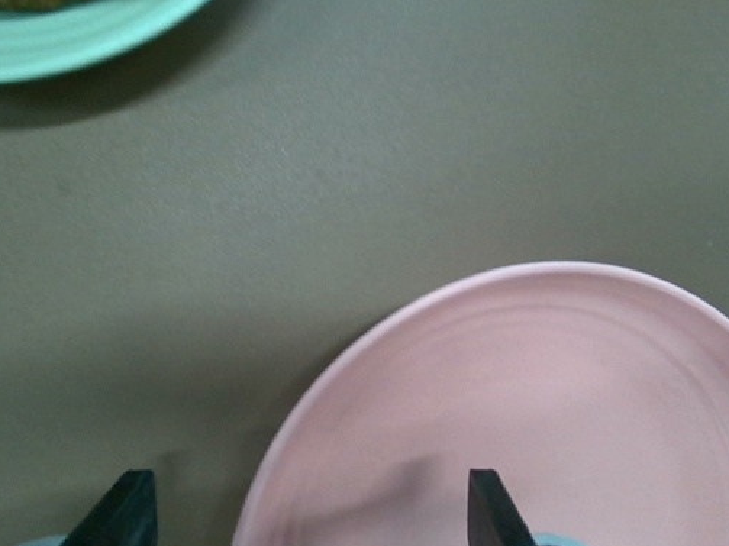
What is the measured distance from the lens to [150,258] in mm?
168

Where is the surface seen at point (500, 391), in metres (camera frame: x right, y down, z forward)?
(0.045, 0.040, 0.189)

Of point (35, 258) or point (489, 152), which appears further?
point (489, 152)

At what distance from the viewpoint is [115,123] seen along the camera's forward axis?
166 millimetres

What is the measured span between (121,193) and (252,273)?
4.6 centimetres

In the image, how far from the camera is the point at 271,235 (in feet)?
0.58

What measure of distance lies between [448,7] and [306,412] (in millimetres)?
138

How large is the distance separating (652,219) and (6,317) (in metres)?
0.21

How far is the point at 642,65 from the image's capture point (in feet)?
0.66

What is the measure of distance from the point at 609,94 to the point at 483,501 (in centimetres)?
14.6

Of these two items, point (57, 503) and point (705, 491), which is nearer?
point (57, 503)

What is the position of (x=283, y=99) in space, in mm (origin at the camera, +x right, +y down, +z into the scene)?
(-26, -55, 176)

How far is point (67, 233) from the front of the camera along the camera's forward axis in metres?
0.16

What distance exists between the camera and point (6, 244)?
160 mm

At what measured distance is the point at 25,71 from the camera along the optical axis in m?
0.14

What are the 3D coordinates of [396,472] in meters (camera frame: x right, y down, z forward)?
(0.010, 0.065, 0.182)

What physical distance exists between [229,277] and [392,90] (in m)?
0.08

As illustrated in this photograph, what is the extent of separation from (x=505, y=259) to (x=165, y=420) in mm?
121

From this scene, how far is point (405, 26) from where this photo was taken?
0.18 m

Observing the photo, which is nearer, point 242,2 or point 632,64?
point 242,2

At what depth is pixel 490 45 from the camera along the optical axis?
0.19m
